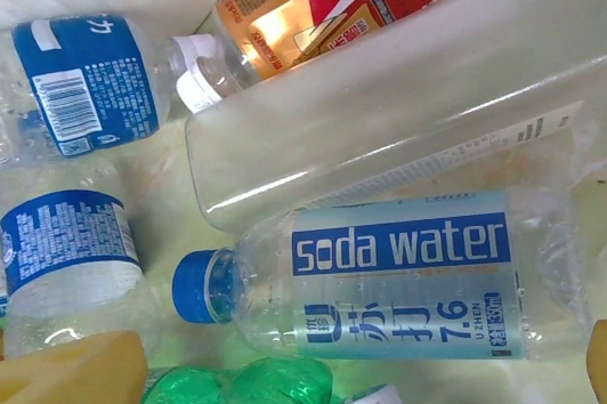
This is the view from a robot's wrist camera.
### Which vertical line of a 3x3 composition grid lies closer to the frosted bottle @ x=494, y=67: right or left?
Right.

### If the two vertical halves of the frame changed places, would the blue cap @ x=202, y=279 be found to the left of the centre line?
No.

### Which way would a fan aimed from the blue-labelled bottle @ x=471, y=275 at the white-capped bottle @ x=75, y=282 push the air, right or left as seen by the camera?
Left.

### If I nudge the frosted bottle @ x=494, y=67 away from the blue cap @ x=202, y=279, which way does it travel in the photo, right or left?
Right.

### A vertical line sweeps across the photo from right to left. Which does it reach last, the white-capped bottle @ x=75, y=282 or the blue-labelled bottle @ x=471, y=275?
The white-capped bottle.

